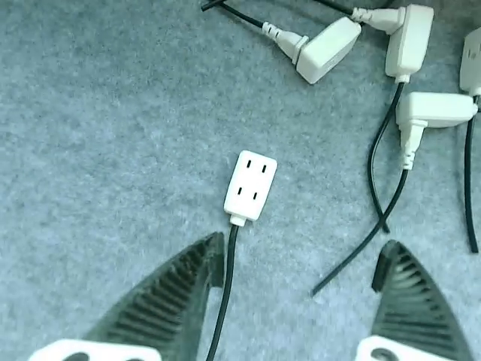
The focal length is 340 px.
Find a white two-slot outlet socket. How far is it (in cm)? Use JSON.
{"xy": [254, 171], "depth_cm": 25.5}
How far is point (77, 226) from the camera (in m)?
0.263
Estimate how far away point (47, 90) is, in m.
0.272
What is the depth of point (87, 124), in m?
0.271
